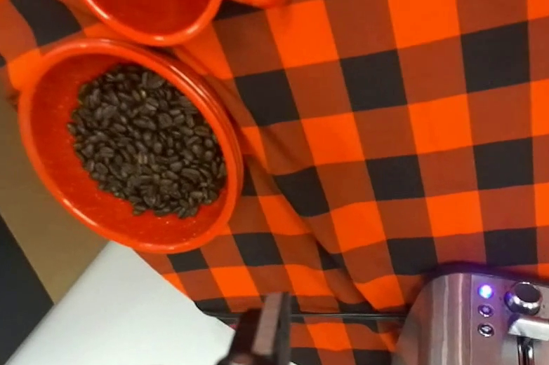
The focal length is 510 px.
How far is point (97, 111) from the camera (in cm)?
38.8
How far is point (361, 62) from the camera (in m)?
0.34
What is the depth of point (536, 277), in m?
0.43
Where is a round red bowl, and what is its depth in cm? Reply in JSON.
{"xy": [48, 143], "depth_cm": 39.2}
